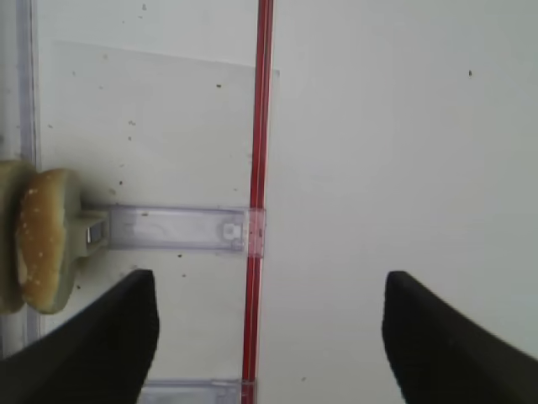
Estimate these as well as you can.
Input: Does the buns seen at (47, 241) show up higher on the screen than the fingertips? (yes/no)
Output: yes
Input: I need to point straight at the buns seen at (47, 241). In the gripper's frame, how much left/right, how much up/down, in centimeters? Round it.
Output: left 12, then down 3
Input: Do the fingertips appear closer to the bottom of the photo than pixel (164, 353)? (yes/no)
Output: no
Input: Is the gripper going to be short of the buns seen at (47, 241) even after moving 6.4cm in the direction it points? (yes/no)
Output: yes
